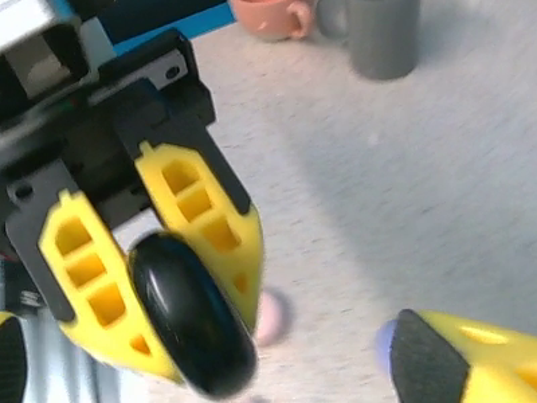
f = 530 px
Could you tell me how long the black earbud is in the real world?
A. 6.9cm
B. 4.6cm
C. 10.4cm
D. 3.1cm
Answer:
B
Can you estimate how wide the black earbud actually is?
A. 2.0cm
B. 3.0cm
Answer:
A
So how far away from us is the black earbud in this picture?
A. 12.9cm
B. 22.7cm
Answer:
A
